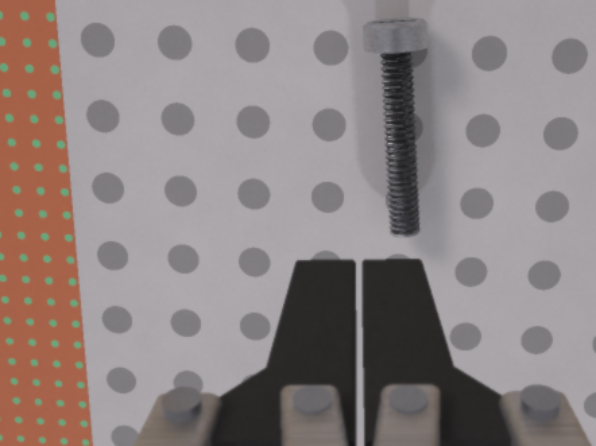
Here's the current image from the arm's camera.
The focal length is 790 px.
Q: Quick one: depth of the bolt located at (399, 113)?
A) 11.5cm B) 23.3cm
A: B
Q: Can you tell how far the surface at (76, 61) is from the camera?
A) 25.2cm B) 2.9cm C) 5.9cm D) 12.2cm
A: A
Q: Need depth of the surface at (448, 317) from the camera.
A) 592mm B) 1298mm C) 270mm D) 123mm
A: C
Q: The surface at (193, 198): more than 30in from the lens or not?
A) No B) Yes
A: A
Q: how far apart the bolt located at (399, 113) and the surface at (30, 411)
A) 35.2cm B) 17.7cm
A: B
